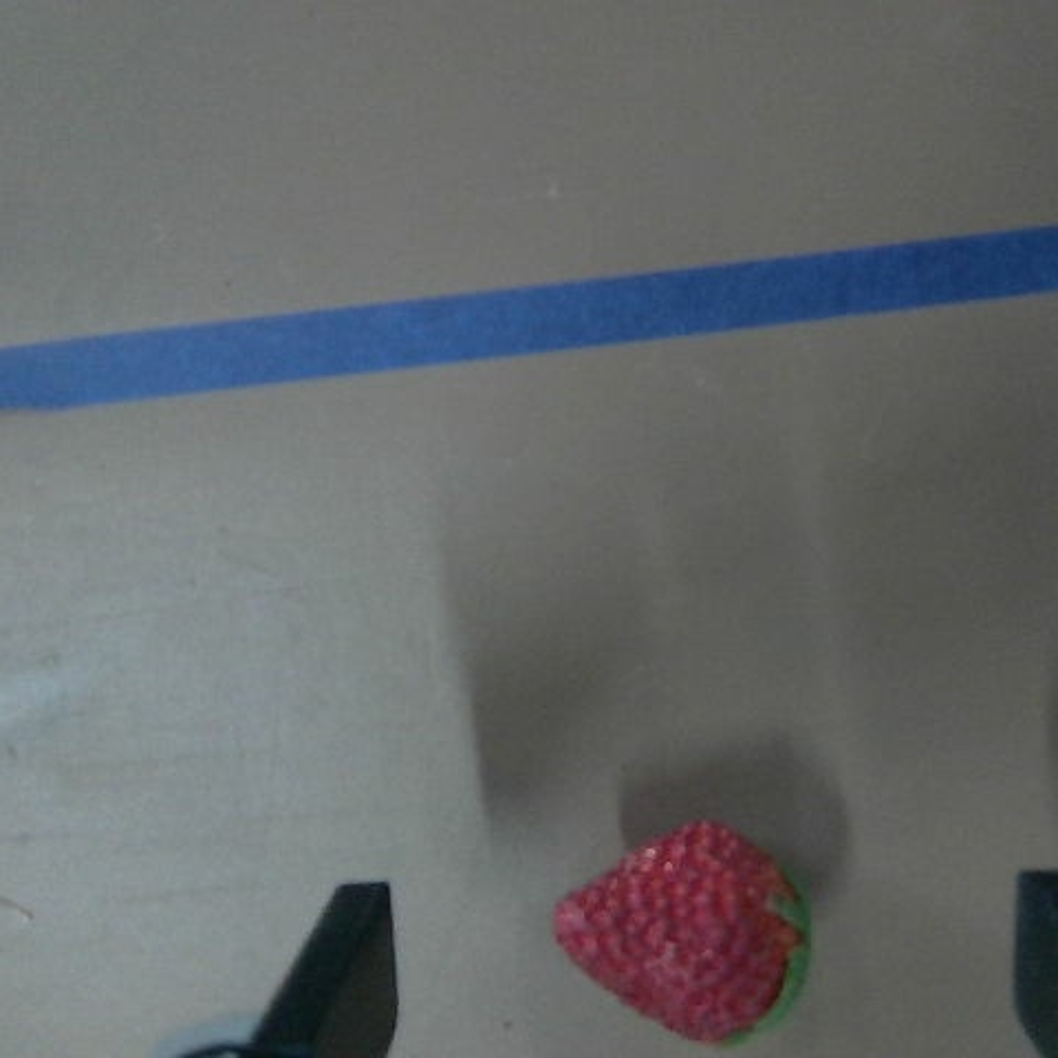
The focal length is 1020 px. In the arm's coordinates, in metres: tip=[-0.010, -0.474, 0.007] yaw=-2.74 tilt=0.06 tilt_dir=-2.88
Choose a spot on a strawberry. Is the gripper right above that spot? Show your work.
Strawberry: pixel (684, 962)
Spot straight below the gripper: (698, 900)
Offset right in the picture ≈ -0.004 m
Offset up in the picture ≈ -0.004 m
Picture right, in the arm's axes = (cos(yaw), sin(yaw)) = (cos(-2.74), sin(-2.74)) = (-0.920, -0.391)
Picture up, in the arm's axes = (-sin(yaw), cos(yaw)) = (0.391, -0.920)
Move = offset right × picture right + offset up × picture up = -0.004 × (-0.920, -0.391) + (-0.004) × (0.391, -0.920) = (0.002, 0.005) m
Target = tip + move = (-0.010, -0.474) + (0.002, 0.005) = (-0.008, -0.469) m
Length of the move = √(0.002² + 0.005²) = 0.005 m
Lined up (within 0.02 m)? 0.005 < 0.02, so yes
